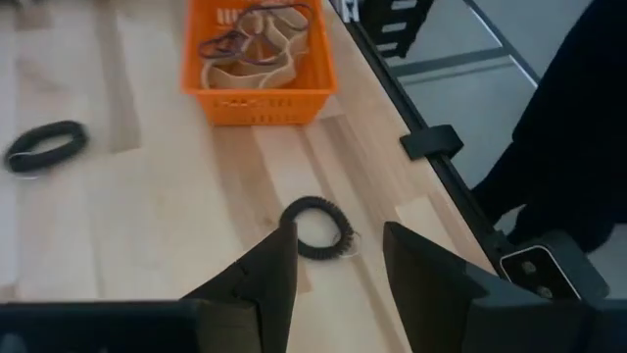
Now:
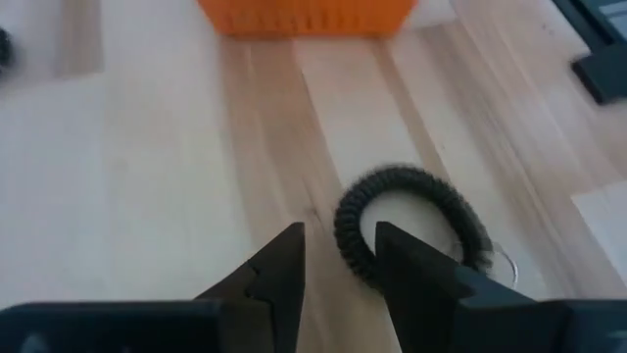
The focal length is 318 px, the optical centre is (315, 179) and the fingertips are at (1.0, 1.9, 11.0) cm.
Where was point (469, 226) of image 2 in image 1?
[343, 223]
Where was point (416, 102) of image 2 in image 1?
[320, 161]
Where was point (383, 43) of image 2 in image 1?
[302, 128]
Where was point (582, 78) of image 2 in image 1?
[404, 147]
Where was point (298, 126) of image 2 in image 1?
[258, 175]
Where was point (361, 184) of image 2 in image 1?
[293, 206]
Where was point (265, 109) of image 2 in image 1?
[239, 166]
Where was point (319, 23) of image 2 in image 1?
[267, 119]
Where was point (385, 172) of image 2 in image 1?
[304, 199]
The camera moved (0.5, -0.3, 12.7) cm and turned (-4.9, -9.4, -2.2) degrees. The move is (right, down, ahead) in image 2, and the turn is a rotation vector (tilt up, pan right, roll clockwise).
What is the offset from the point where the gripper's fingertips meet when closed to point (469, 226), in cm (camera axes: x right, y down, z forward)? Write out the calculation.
Match in image 1: (343, 223)
Lens distortion: small
Without the rotation = (343, 223) rotated by (4.9, 9.4, 2.2) degrees = (395, 198)
Parallax in x = 395 − 469 = -74 px
Pixels from centre = 395 − 315 = 80 px
Depth = (focal length × move right − pixels from centre × move ahead) / parallax = (318 × 0.5 − 80 × 12.7) / (-74) = (159 − 1016) / (-74) = -857 / (-74) = 11.6 cm
Right of the camera = (x − centre x) × depth / focal length = (469 − 315) × 11.6 / 318 = 5.6 cm
Down from the camera = (y − centre y) × depth / focal length = (226 − 179) × 11.6 / 318 = 1.7 cm
Offset = (right, down, depth) − fingertips = (5.6, 1.7, 11.6) − (1.0, 1.9, 11.0) = (4.6, -0.2, 0.6) cm
Between the fingers? maybe
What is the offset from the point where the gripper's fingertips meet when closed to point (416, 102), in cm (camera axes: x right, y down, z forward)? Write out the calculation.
Match in image 1: (320, 161)
Lens distortion: small
Without the rotation = (320, 161) rotated by (4.9, 9.4, 2.2) degrees = (374, 134)
Parallax in x = 374 − 416 = -42 px
Pixels from centre = 374 − 315 = 59 px
Depth = (focal length × move right − pixels from centre × move ahead) / parallax = (318 × 0.5 − 59 × 12.7) / (-42) = (159 − 749.3) / (-42) = -590.3 / (-42) = 14.1 cm
Right of the camera = (x − centre x) × depth / focal length = (416 − 315) × 14.1 / 318 = 4.5 cm
Down from the camera = (y − centre y) × depth / focal length = (102 − 179) × 14.1 / 318 = -3.4 cm
Offset = (right, down, depth) − fingertips = (4.5, -3.4, 14.1) − (1.0, 1.9, 11.0) = (3.5, -5.3, 3.1) cm
Between the fingers? no
